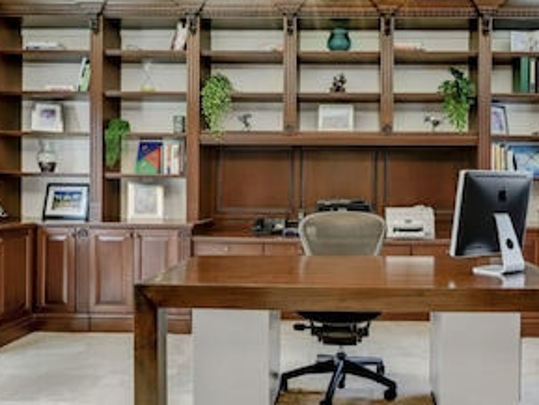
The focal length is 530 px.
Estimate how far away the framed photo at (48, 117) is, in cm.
446.1
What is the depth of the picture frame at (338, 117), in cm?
445.3
